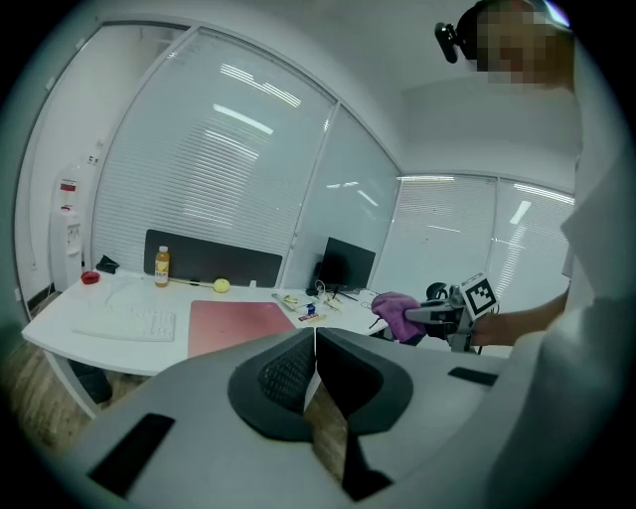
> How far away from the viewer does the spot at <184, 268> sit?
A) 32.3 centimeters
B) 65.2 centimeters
B
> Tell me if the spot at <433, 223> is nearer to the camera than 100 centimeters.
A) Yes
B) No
B
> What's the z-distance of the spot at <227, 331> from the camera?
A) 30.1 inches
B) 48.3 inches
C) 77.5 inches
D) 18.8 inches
D
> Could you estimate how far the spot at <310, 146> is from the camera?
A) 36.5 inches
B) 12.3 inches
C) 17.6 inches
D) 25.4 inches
A
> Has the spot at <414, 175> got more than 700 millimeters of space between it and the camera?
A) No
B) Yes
B
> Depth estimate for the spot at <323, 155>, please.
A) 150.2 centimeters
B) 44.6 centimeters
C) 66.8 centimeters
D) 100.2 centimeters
D
